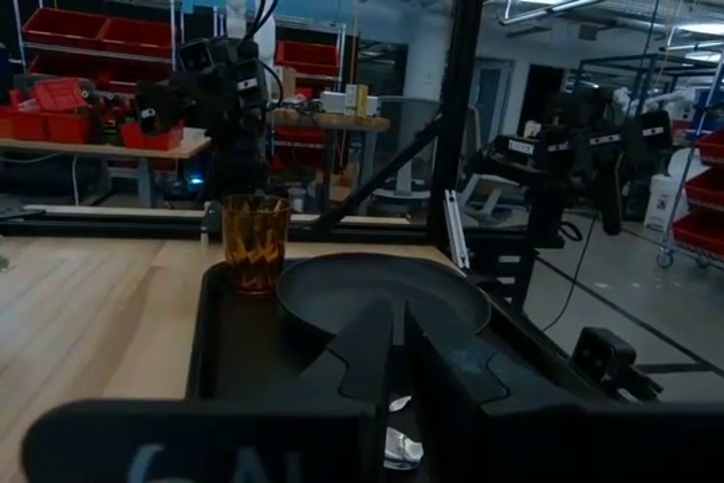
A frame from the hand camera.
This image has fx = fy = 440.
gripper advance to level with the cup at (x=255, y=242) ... 40.6 cm
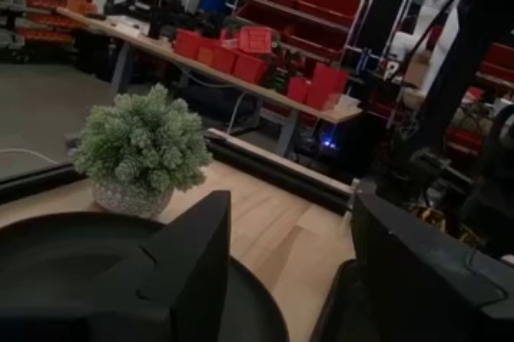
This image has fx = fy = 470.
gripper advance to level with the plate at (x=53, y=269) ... 23.2 cm
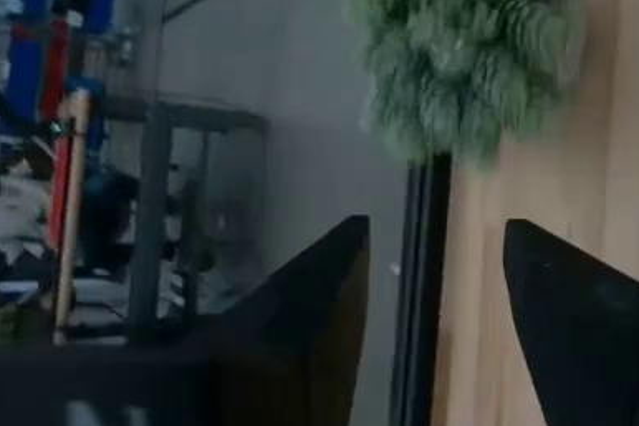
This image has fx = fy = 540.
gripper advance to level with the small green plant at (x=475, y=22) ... 16.1 cm
